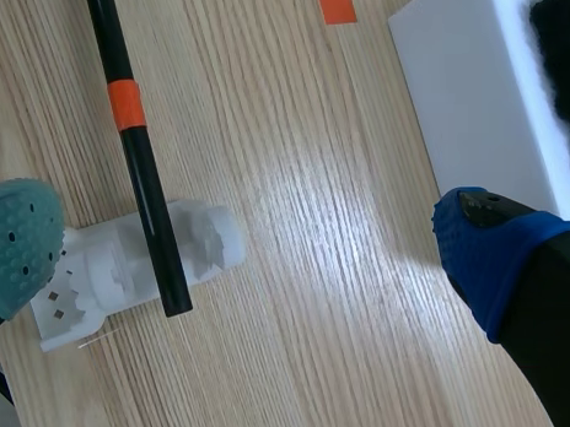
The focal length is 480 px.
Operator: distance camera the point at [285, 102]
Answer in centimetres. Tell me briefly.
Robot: The distance from the camera to the point at [285, 102] is 25.1 centimetres.
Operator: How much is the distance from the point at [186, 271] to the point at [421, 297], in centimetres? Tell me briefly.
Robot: The estimated distance from the point at [421, 297] to the point at [186, 271] is 13.6 centimetres.
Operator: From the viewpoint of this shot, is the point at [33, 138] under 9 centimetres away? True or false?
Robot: False.
